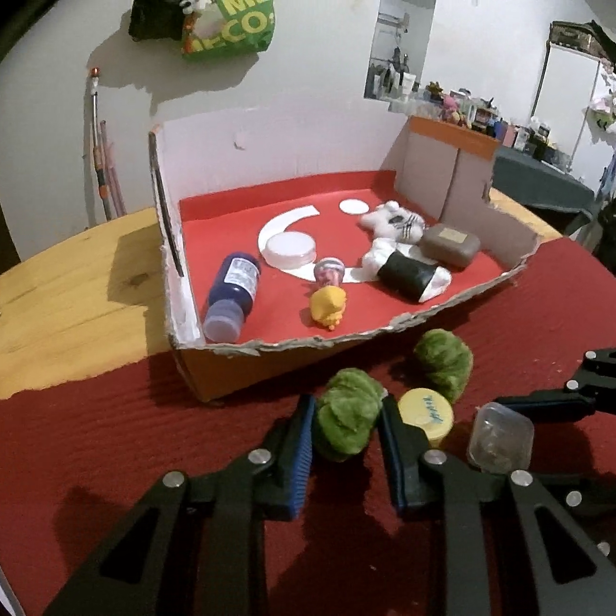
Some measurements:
After rotating the frame by 180°, which direction from the green pompom, left or right, would you look to find the blue bottle @ (233, 294)?
(a) left
(b) right
b

If a robot misplaced the blue bottle @ (233, 294) onto the green pompom's location, which direction in the image fixes it, left or right?
(a) right
(b) left
b

Rebuilding this photo as paper cutout layers, should the green pompom be placed in front of the blue bottle @ (233, 294)?
(a) yes
(b) no
a

Would an on-camera flash light the blue bottle @ (233, 294) less strongly than the green pompom?
(a) yes
(b) no
a

